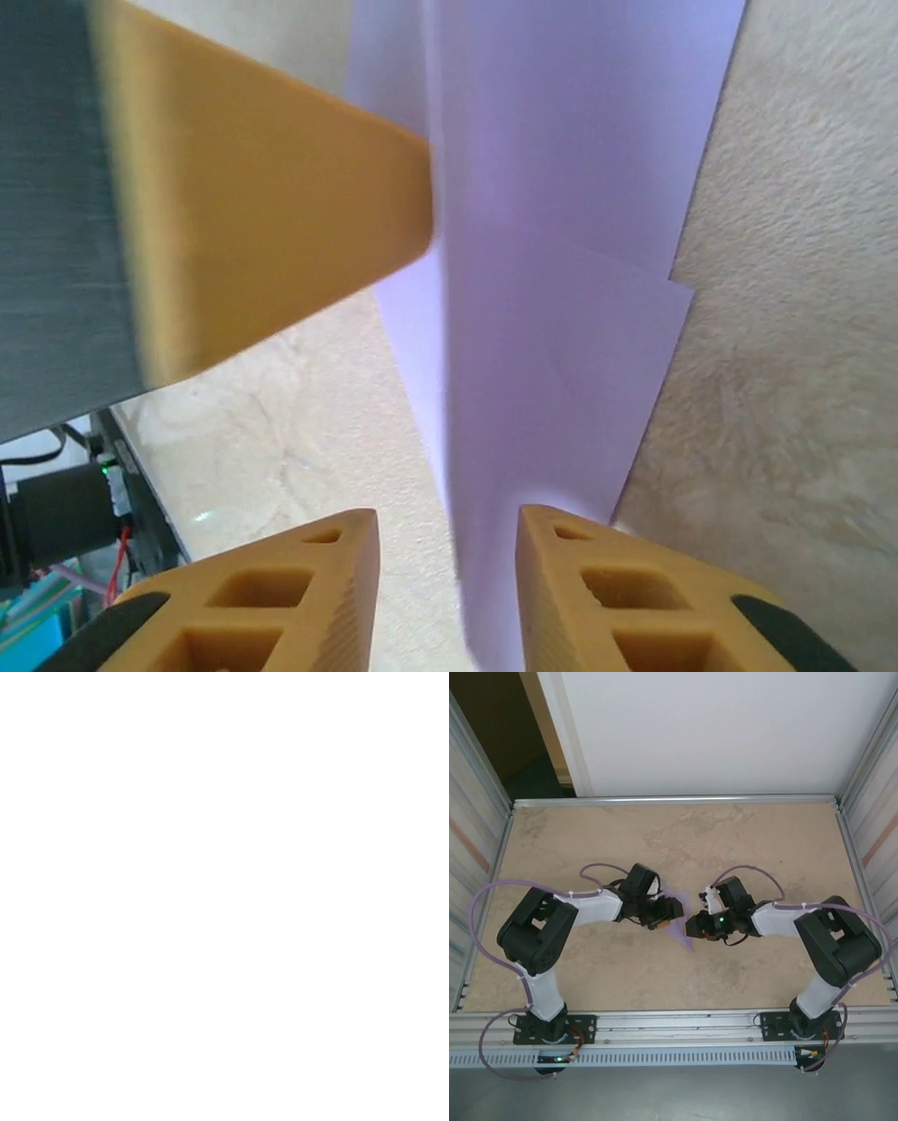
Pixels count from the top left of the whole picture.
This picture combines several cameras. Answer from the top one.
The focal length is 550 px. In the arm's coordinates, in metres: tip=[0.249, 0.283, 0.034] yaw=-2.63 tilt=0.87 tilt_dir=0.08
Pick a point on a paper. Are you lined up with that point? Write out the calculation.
Paper: pixel (562, 280)
Where the gripper would land, going straight down: (540, 489)
Offset right in the picture ~ 0.005 m
Offset up in the picture ~ 0.042 m
Picture right, in the arm's axes = (cos(yaw), sin(yaw)) = (cos(-2.63), sin(-2.63)) = (-0.872, -0.490)
Picture up, in the arm's axes = (-sin(yaw), cos(yaw)) = (0.490, -0.872)
Move = offset right * picture right + offset up * picture up = 0.005 * (-0.872, -0.490) + 0.042 * (0.490, -0.872) = (0.016, -0.039) m
New position = tip + move = (0.249, 0.283) + (0.016, -0.039) = (0.265, 0.244) m
Distance to move = sqrt(0.016**2 + (-0.039)**2) = 0.042 m
Lined up (within 0.02 m)? 0.042 >= 0.02, so no
